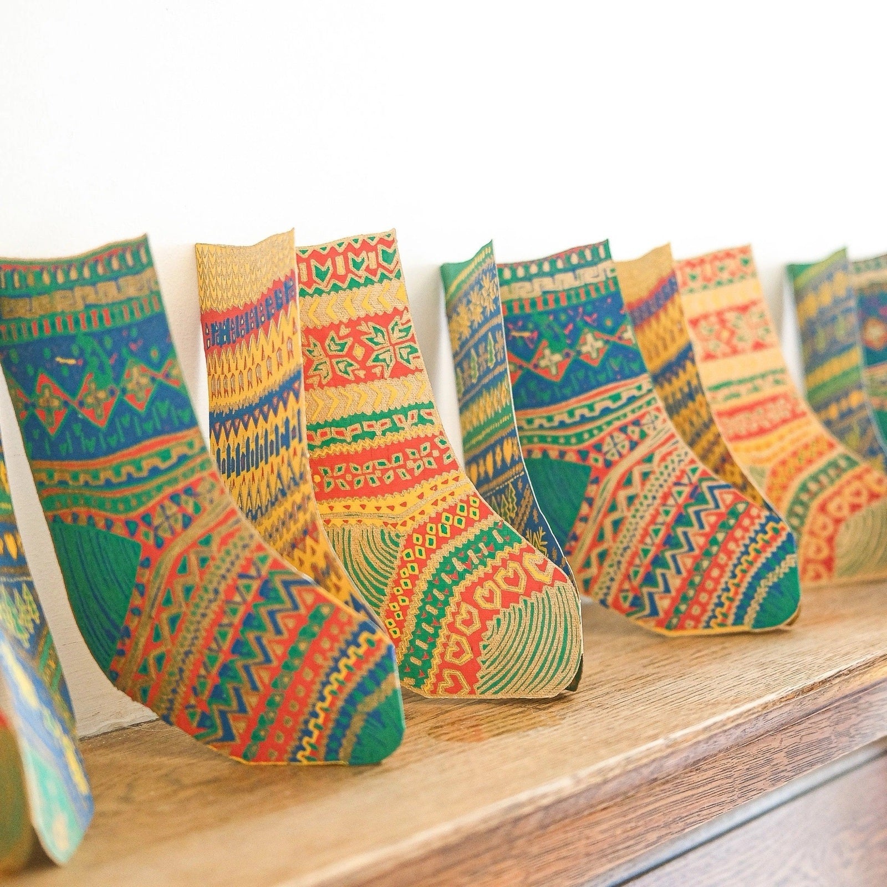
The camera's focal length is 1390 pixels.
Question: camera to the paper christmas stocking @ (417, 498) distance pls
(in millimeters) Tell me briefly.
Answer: The paper christmas stocking @ (417, 498) sits 426 millimeters from the camera.

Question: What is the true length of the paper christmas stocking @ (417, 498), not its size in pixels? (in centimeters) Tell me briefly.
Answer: The real-world length of the paper christmas stocking @ (417, 498) comes to approximately 15.0 centimeters.

